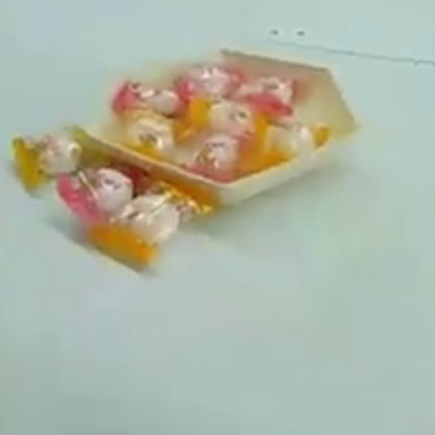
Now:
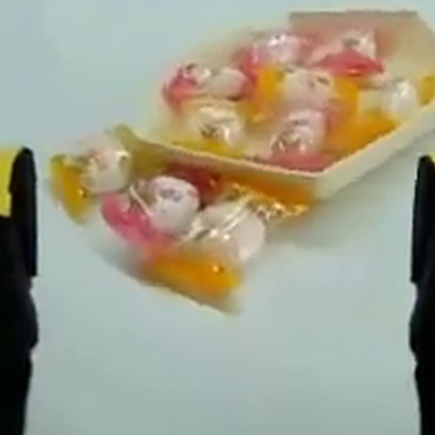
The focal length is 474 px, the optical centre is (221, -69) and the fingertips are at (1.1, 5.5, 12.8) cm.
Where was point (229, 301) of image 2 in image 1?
[149, 268]
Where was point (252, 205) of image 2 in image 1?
[172, 200]
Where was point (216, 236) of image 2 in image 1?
[142, 219]
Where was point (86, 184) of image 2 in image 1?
[43, 166]
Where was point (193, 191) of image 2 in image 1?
[129, 183]
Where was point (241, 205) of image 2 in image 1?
[163, 198]
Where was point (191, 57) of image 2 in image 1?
[137, 75]
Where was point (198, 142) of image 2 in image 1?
[136, 145]
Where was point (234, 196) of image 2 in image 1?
[159, 191]
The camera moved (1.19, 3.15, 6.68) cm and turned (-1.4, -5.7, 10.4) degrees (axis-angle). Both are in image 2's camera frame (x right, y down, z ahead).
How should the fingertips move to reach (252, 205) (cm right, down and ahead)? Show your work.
Match in image 1: (172, 200)
Lens distortion: too large to triangulate
Depth: about 19.0 cm
Right of the camera: about 1.4 cm
Down from the camera: about 12.5 cm
From the fingertips = (right, down, depth) - fingertips = (1.4, 12.5, 19.0) - (1.1, 5.5, 12.8) = (0.3, 7.0, 6.2) cm
If I closed now, would that point be between the fingertips? no
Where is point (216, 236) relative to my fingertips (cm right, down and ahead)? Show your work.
Match in image 1: (142, 219)
Lens distortion: too large to triangulate
Depth: about 17.4 cm
Right of the camera: about -0.2 cm
Down from the camera: about 13.2 cm
From the fingertips = (right, down, depth) - fingertips = (-0.2, 13.2, 17.4) - (1.1, 5.5, 12.8) = (-1.3, 7.7, 4.6) cm
If I closed now, would that point be between the fingertips? no
